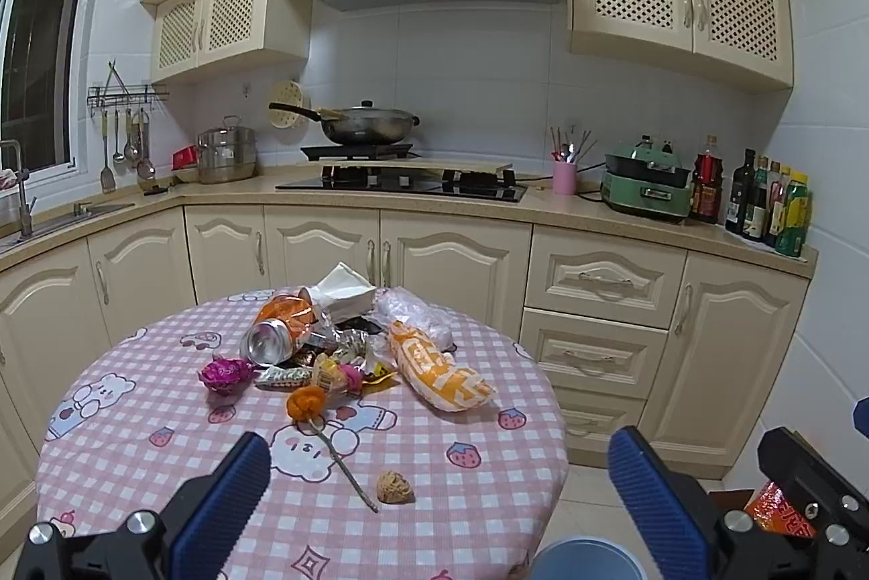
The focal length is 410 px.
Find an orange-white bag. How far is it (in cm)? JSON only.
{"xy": [450, 387], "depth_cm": 36.4}
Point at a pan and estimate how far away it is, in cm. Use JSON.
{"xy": [353, 126], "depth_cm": 119.2}
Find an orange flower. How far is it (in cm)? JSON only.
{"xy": [305, 402], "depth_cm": 34.3}
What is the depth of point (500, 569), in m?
0.233
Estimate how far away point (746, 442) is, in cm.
101.9
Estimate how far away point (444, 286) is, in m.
1.116
